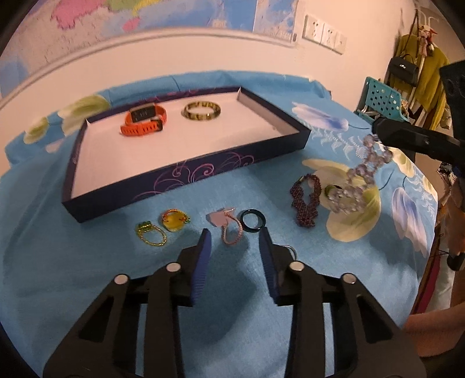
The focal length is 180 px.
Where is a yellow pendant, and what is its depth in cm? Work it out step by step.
Pixel: (173, 218)
Edges: (164, 227), (183, 211)
Size in pixels = sqrt((183 - 164)^2 + (227 - 211)^2) = 25 px
Physical size: about 2.0 cm
Distance = focal length * physical size / size in pixels = 180 * 2.0 / 25 = 14.4 cm
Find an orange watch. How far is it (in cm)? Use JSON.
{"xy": [150, 114], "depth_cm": 24.5}
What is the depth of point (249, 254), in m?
0.132
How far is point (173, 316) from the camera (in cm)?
4.9
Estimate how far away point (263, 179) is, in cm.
18.8
